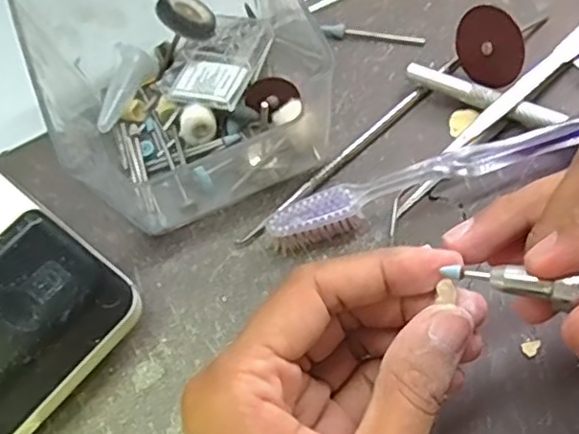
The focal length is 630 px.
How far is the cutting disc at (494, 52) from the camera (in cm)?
26.3
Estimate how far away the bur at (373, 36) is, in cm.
28.7
